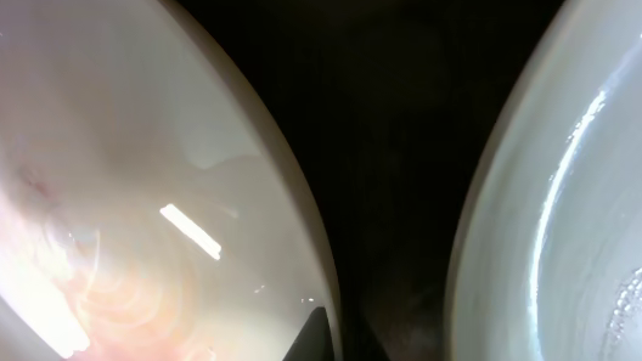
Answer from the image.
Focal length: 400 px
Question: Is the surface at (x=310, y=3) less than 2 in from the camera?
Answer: no

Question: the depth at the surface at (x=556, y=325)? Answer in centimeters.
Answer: The depth is 8 cm.

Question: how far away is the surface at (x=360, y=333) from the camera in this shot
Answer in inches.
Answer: Approximately 3 in.

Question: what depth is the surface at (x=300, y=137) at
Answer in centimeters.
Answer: The depth is 9 cm.

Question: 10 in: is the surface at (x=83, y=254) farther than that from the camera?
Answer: no

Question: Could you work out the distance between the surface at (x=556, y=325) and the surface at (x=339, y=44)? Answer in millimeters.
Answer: It's about 71 mm.

